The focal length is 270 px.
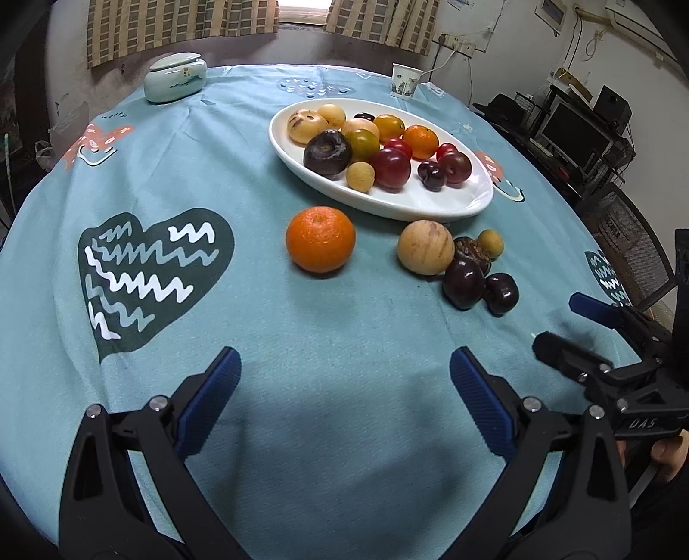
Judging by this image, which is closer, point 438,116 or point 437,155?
point 437,155

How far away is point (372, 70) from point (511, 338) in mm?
1279

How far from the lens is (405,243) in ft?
0.588

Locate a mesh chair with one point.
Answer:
(624,228)

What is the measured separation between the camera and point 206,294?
0.491 ft

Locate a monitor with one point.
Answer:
(572, 133)

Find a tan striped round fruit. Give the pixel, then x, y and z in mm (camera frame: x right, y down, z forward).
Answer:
[426, 253], at (55, -13, 172)

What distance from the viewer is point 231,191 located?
8.33 inches

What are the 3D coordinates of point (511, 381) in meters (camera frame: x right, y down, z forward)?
(0.119, 0.077, 0.150)

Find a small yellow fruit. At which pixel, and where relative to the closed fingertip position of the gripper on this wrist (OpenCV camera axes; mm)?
(491,244), offset (134, -61, 84)

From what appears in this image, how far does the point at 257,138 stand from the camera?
27.6 cm

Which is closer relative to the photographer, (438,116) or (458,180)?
(458,180)

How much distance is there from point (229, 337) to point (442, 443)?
5.36 inches

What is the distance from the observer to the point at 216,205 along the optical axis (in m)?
0.198

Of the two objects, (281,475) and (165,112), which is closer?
(281,475)

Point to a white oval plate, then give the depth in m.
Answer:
(430, 202), 0.249 m

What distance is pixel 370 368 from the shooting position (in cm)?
14.3

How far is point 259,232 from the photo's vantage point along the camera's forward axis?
189 mm

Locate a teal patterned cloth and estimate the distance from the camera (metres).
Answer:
(215, 172), 0.225 metres

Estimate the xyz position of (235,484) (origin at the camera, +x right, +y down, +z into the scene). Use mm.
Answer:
(-52, 102, 89)

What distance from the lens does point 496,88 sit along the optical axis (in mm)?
1048

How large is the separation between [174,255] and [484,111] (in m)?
1.483

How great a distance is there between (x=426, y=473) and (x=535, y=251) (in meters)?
0.269
